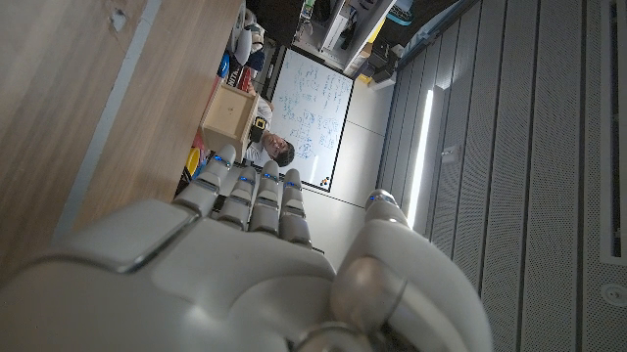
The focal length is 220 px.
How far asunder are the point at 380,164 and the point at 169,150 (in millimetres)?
2447

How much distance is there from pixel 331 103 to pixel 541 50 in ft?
4.845

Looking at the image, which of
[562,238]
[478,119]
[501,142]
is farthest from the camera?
[478,119]

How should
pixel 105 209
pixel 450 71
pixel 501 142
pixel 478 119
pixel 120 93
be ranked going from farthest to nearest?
pixel 450 71 → pixel 478 119 → pixel 501 142 → pixel 105 209 → pixel 120 93

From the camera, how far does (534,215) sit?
1.117 meters

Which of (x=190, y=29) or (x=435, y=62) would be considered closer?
(x=190, y=29)

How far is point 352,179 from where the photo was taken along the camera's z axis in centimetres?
243.1

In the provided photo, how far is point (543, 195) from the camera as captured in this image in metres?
1.103

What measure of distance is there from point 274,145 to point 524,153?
5.153 ft

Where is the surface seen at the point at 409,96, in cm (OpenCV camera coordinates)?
(112.0, -87.5, 241.5)

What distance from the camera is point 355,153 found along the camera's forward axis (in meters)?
2.471

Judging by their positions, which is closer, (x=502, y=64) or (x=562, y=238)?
(x=562, y=238)

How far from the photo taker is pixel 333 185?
2362mm

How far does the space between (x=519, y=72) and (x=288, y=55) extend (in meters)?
1.788

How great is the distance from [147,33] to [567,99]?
5.727 feet

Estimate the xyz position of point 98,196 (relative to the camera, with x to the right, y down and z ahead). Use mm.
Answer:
(-213, 14, 220)

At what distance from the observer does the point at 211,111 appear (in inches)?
21.45

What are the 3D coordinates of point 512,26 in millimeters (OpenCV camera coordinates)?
(1393, -979, 1486)

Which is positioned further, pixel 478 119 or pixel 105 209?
pixel 478 119

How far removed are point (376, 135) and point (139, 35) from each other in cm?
258.0

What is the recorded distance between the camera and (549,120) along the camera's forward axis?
3.802 ft

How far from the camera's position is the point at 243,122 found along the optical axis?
0.566 meters

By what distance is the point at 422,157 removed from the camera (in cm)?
180.9
